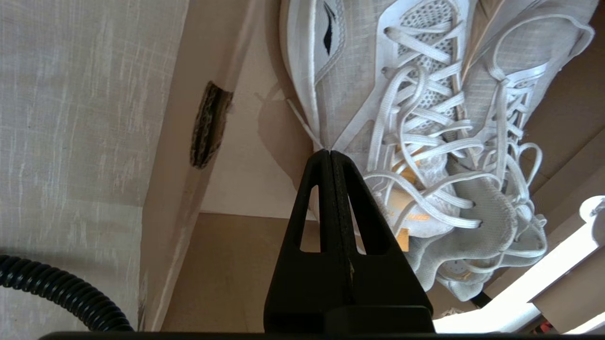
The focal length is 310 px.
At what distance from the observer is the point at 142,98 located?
0.189m

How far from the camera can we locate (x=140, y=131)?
20.0cm

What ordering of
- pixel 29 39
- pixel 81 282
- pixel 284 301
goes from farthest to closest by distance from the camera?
pixel 81 282 → pixel 29 39 → pixel 284 301

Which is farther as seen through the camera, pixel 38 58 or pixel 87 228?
pixel 87 228

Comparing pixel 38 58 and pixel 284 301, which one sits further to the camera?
pixel 38 58

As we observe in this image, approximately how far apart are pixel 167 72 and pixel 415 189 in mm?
164

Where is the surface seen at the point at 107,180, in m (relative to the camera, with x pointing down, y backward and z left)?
(0.004, -0.213, 0.136)

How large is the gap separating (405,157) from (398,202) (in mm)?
29

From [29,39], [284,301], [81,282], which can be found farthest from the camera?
[81,282]

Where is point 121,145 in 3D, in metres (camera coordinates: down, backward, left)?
(-0.019, -0.202, 0.120)

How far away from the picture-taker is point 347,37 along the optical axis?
14.9 cm

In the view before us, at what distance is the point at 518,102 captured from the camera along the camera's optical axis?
19.1cm

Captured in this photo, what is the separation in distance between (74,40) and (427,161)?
8.16 inches

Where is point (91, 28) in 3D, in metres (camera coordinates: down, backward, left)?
(-0.077, -0.161, 0.112)

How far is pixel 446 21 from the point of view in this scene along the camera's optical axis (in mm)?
160

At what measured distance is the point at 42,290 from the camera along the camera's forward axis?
0.212 metres

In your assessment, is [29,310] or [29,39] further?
[29,310]

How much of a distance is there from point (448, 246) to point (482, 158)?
6.3 cm

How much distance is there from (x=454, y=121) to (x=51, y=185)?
0.263m

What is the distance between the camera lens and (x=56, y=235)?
0.226 m

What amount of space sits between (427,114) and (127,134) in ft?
0.616

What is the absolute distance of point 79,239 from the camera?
233 mm

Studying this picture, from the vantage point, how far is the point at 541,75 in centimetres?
18.7
